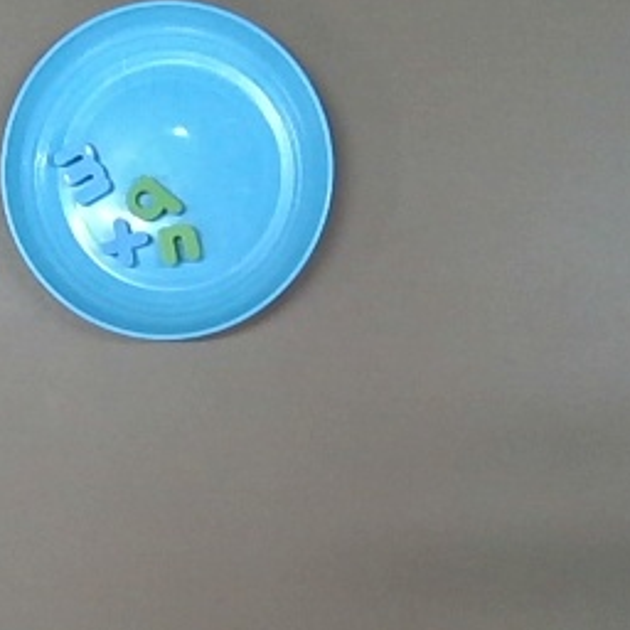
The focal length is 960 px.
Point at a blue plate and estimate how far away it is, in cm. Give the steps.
Position in the image: (168, 153)
Edge pixels: (167, 1), (167, 338)
Size in the image = 338 - 1 = 337 px
Actual size: about 19.9 cm
Distance from the camera = focal length * actual size / size in the image = 960 * 19.9 / 337 = 56.7 cm
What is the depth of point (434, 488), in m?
0.602
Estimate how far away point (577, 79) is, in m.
0.574
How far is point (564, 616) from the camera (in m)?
0.605
